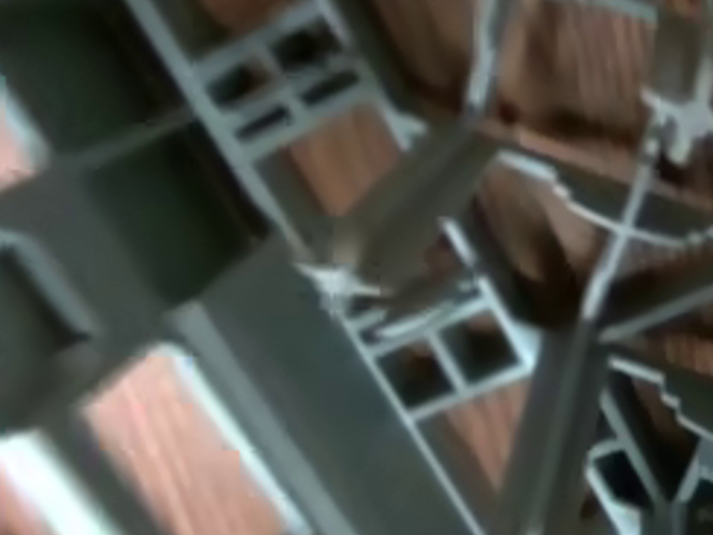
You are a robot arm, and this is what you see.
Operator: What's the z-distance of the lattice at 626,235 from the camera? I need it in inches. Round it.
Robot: Somewhere near 8 in.
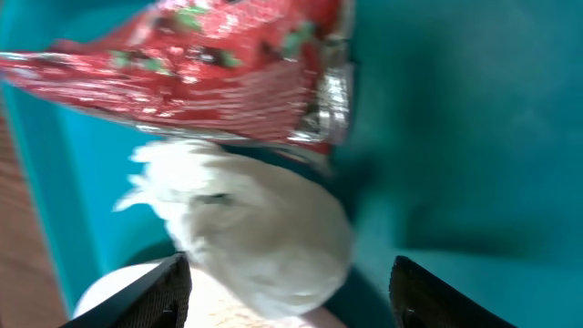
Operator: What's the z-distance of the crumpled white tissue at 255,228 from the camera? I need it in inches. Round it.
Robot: Somewhere near 4 in.
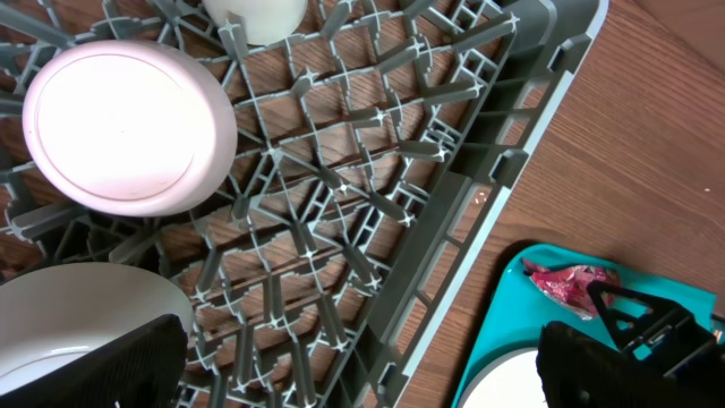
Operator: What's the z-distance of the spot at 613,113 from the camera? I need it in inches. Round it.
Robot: Somewhere near 16 in.
